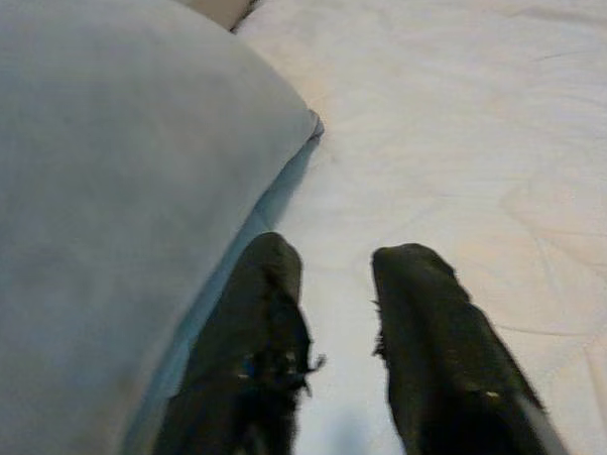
The surface at (337, 176) and the surface at (584, 102) are 20 cm apart.
The surface at (442, 79) appears at a camera distance of 38 cm.
Seen from the camera, the surface at (337, 176) lies at a depth of 32 cm.
